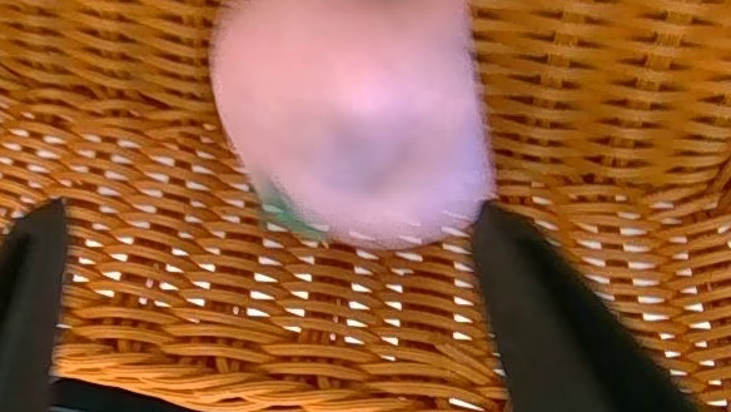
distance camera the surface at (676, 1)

~21.5 centimeters

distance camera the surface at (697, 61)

~22.2 centimeters

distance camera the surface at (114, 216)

~20.8 centimeters

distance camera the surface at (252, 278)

~20.6 centimeters

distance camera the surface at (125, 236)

~20.5 centimeters

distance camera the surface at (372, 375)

~19.4 centimeters

